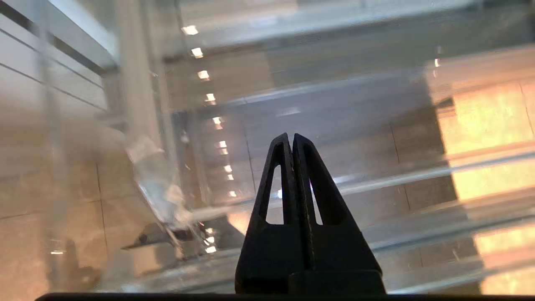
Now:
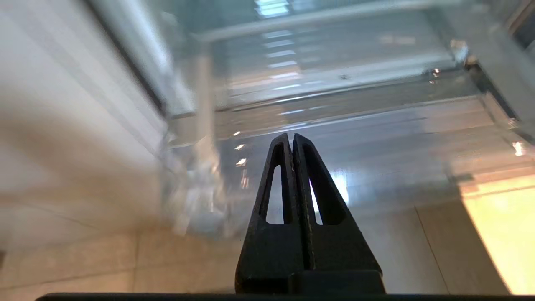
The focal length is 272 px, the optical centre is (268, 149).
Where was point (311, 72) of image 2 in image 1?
[310, 0]
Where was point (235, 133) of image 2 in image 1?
[196, 99]
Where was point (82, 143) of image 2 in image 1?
out of view
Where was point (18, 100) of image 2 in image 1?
out of view
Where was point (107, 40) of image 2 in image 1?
out of view
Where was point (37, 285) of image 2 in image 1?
out of view
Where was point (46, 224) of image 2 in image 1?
out of view
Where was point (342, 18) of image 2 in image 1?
out of view
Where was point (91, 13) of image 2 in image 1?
out of view
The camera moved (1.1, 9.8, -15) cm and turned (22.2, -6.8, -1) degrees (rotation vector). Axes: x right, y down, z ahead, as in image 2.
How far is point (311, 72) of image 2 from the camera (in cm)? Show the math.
In image 1: (310, 0)
Lens distortion: small
Corrected for the turn = (310, 0) rotated by (-22.2, 6.8, 1) degrees = (339, 117)
Disparity in y = 117 − 72 = 45 px
Pixels from centre = 117 − 149 = -32 px
Depth = (focal length × move down − pixels from centre × move ahead) / disparity = (272 × 9.8 − (-32) × (-15)) / 45 = (2665.6 − 480) / 45 = 2185.6 / 45 = 48.6 cm
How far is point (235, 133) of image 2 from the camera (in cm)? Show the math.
In image 1: (196, 99)
Lens distortion: small
Corrected for the turn = (196, 99) rotated by (-22.2, 6.8, 1) degrees = (230, 205)
Disparity in y = 205 − 133 = 72 px
Pixels from centre = 205 − 149 = 56 px
Depth = (focal length × move down − pixels from centre × move ahead) / disparity = (272 × 9.8 − 56 × (-15)) / 72 = (2665.6 − (-840)) / 72 = 3505.6 / 72 = 48.7 cm
